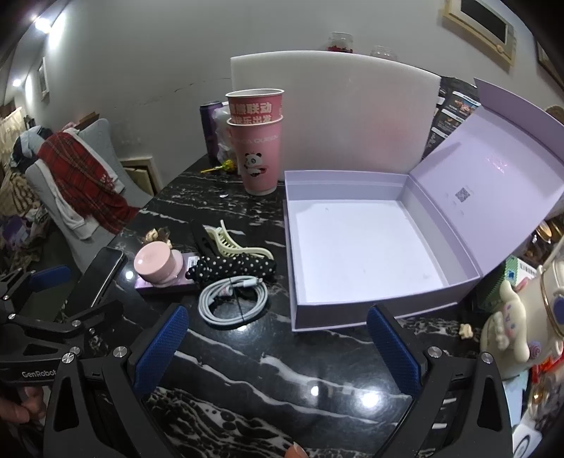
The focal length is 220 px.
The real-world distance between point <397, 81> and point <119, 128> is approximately 111cm.
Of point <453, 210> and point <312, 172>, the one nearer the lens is point <453, 210>.
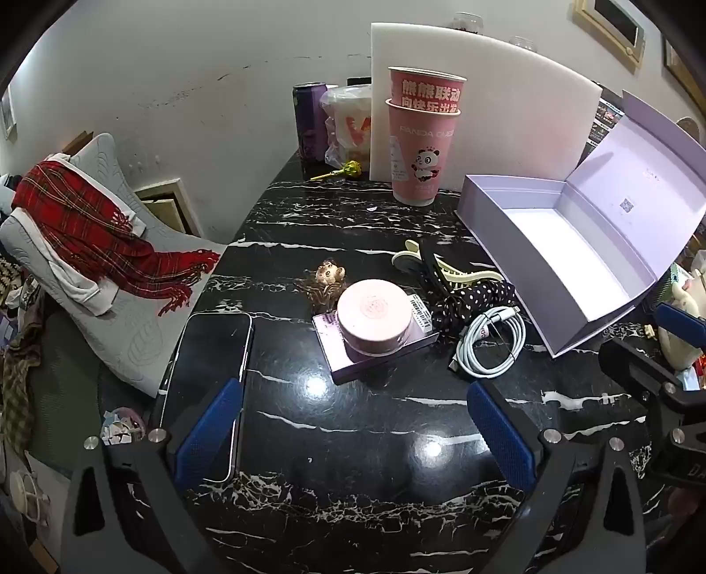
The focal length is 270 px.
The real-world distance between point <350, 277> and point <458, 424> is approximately 16cm.
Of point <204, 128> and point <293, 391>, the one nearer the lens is point <293, 391>.
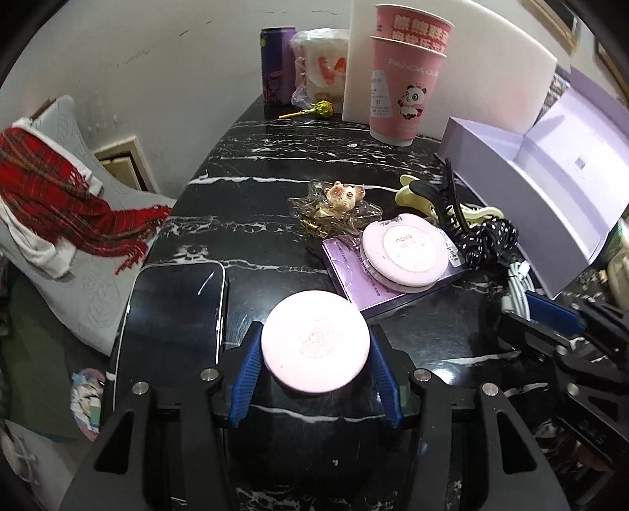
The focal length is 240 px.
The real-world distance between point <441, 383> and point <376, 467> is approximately 6cm.
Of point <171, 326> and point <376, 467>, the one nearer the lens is point <376, 467>.
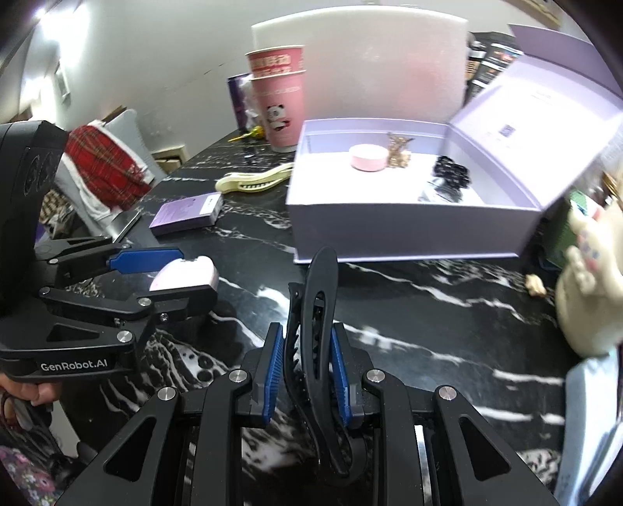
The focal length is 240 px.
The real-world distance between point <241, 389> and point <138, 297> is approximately 7cm.
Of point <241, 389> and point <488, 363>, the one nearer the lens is point <241, 389>.
